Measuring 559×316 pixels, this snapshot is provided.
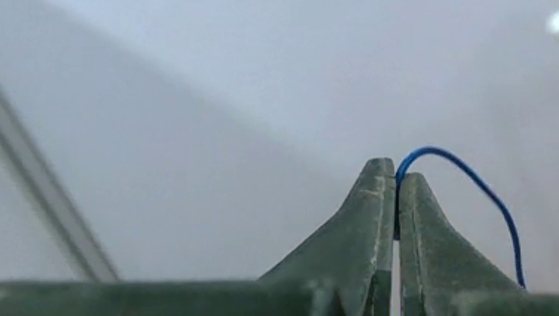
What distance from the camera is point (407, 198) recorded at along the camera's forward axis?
120mm

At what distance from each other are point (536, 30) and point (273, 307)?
29.98 inches

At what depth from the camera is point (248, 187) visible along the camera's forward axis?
0.786 meters

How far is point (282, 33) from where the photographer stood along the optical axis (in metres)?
0.722

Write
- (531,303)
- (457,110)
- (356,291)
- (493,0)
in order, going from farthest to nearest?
(457,110) > (493,0) > (356,291) > (531,303)

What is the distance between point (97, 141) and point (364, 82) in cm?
30.7

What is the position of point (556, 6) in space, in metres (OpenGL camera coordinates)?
(0.326, 0.178, -0.704)

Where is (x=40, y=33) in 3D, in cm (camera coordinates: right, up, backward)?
(-24.9, 13.4, -72.5)

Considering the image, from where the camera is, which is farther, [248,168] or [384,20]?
[248,168]

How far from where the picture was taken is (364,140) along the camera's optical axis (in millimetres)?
764

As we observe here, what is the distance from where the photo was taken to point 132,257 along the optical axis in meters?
0.816

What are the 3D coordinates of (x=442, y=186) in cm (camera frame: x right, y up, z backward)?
(20.2, -3.5, -78.2)

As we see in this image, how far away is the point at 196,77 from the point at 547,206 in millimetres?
466

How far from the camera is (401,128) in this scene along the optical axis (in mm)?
759

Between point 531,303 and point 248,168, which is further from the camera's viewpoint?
point 248,168

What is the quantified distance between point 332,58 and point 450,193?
226 mm

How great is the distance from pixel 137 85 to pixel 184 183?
4.95 inches

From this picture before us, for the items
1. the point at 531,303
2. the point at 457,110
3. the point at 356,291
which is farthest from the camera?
the point at 457,110

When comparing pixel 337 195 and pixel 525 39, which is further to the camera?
pixel 337 195

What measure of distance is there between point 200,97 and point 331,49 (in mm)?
156

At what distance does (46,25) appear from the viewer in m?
0.723

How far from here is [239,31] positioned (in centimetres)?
72.2

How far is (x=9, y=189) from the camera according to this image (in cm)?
75.8
